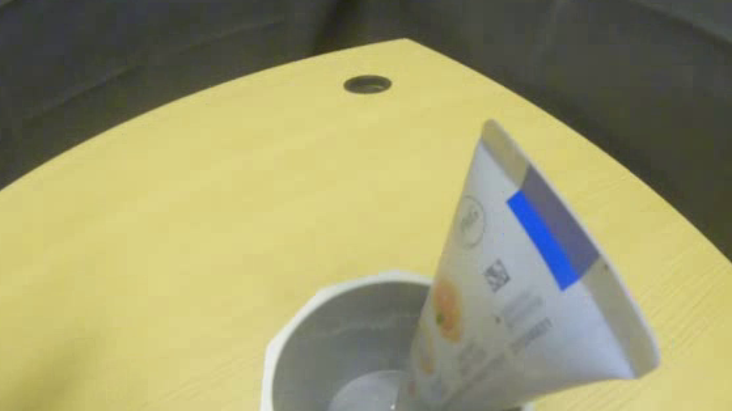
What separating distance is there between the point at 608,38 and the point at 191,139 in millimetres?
429

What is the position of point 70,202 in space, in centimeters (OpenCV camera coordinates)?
(-30.4, -3.0, 35.6)

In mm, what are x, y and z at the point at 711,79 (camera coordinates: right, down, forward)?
(291, -160, 264)

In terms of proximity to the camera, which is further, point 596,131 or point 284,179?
point 596,131

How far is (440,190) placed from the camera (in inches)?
12.68

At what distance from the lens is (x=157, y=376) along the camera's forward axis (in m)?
0.21

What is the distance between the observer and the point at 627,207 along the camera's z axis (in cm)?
30.7

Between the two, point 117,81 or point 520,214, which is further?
point 117,81

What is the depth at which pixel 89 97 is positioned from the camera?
0.79 metres

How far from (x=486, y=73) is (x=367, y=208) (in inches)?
13.59

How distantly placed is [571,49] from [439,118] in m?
0.18

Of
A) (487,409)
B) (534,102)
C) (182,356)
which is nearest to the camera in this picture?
(487,409)

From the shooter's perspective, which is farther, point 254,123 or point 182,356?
point 254,123

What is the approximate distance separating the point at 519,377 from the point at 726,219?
1.247 ft

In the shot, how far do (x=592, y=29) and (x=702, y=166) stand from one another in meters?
0.19

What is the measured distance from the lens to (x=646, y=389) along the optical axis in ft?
0.61

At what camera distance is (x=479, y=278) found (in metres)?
0.07

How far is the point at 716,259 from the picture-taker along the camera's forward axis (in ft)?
0.86

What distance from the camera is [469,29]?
523mm

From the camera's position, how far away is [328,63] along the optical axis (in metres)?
0.52

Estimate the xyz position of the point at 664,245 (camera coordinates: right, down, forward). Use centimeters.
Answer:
(23.8, 2.0, 27.4)

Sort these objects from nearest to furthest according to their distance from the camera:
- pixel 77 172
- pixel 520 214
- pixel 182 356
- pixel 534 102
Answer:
pixel 520 214, pixel 182 356, pixel 77 172, pixel 534 102

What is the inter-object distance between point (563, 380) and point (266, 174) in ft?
1.05
